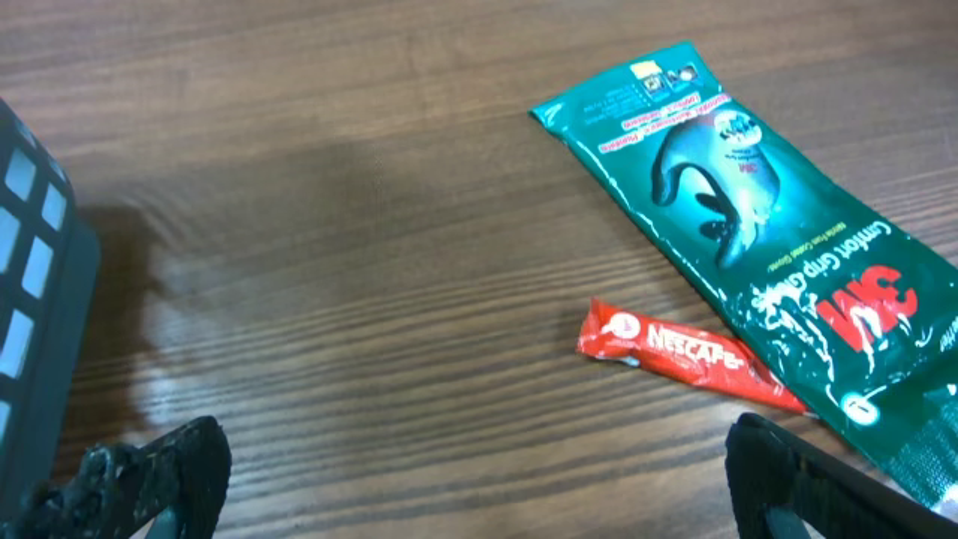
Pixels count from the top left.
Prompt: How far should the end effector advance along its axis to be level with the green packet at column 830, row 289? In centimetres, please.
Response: 16.0 cm more.

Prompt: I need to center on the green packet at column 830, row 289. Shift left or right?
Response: I'm going with right.

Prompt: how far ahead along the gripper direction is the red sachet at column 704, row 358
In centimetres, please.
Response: Close to 13.0 cm.

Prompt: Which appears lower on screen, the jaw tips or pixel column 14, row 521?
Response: Pixel column 14, row 521 is lower in the image.

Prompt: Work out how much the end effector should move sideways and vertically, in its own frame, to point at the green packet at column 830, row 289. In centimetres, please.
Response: The gripper should go 19.0 cm to the right and 5.2 cm down.

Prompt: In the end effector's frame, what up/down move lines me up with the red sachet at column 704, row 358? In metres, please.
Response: The gripper's vertical error to the red sachet at column 704, row 358, expressed in its own frame, is 0.075 m down.

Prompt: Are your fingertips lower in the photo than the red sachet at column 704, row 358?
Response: Yes.

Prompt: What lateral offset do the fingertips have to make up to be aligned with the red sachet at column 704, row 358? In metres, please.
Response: That's 0.113 m to the right.

